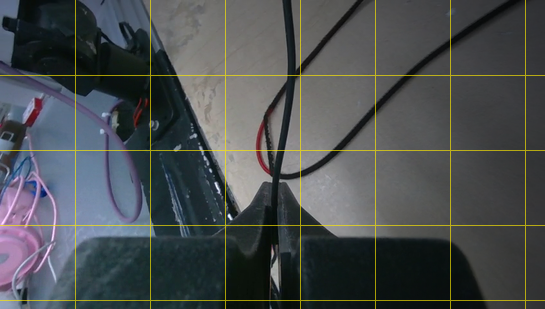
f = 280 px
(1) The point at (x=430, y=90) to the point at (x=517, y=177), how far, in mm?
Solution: The estimated distance from the point at (x=517, y=177) to the point at (x=430, y=90) is 74mm.
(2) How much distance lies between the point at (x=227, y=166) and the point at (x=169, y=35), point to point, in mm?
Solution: The real-world distance between the point at (x=227, y=166) and the point at (x=169, y=35) is approximately 242mm.
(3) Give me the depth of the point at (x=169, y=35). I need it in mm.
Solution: Looking through the camera, the point at (x=169, y=35) is about 401mm away.
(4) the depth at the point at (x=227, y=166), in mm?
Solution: The distance from the camera to the point at (x=227, y=166) is 289mm.
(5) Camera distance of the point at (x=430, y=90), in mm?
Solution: The depth of the point at (x=430, y=90) is 191mm.
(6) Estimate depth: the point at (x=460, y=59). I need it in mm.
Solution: The point at (x=460, y=59) appears at a camera distance of 183mm.
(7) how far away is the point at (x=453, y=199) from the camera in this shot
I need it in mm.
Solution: From the look of it, the point at (x=453, y=199) is 173mm from the camera.
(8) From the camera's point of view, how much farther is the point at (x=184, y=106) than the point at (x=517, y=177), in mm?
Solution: How much farther the point at (x=184, y=106) is than the point at (x=517, y=177) from the camera: 189mm.
